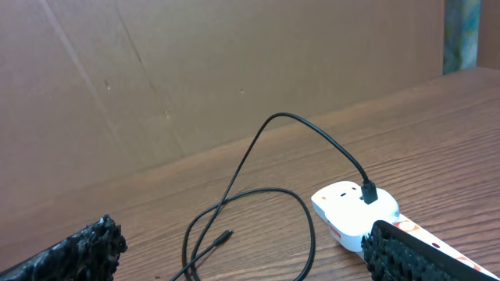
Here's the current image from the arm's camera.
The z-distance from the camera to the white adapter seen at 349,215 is 0.26 m.
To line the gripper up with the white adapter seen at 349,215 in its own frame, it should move 0.10 m to the right and 0.11 m down.
